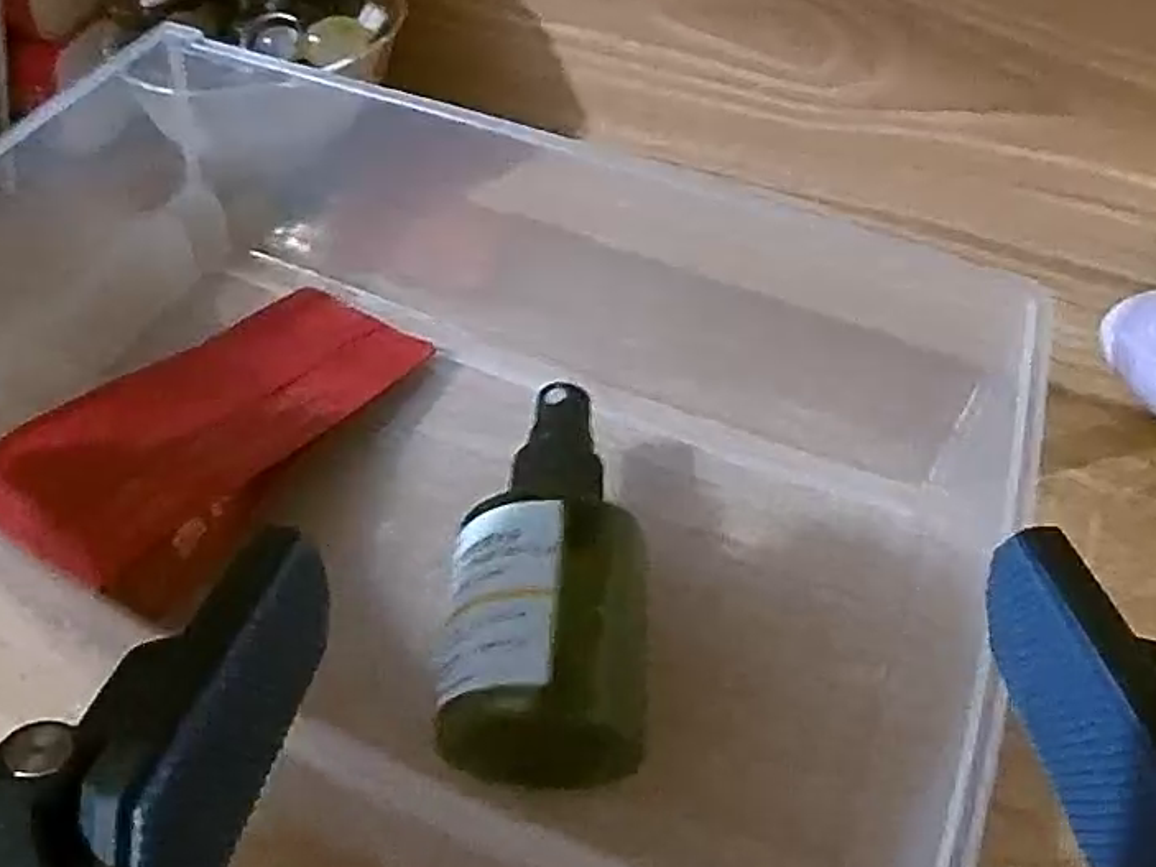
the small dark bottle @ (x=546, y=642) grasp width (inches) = 1.5
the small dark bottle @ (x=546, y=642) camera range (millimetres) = 179
